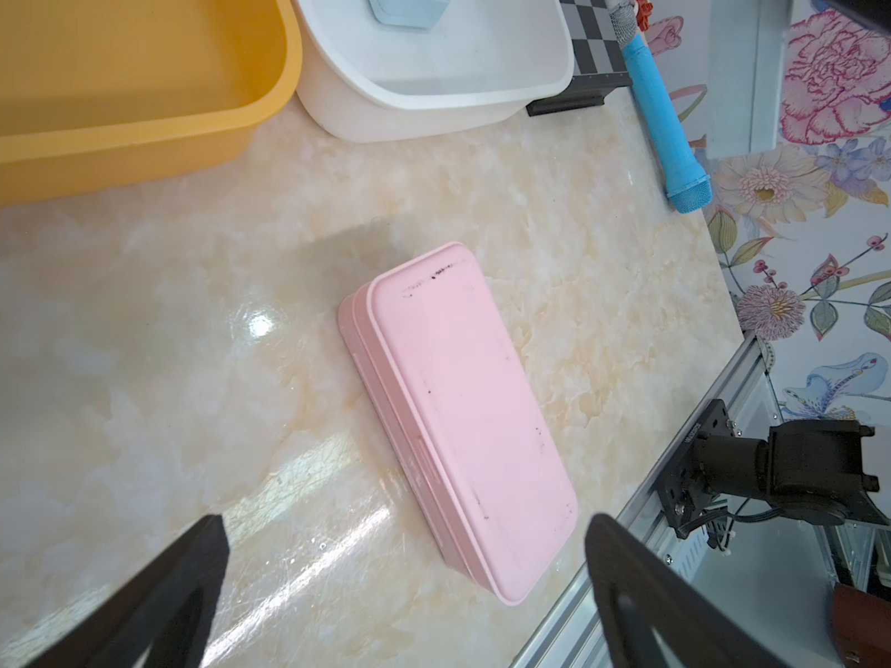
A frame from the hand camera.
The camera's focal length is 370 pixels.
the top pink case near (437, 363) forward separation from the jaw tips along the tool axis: 0.119 m.
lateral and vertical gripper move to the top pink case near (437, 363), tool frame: 0.016 m to the right / 0.026 m down.
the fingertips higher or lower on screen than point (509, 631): Higher.
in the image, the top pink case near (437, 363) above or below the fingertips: Above.
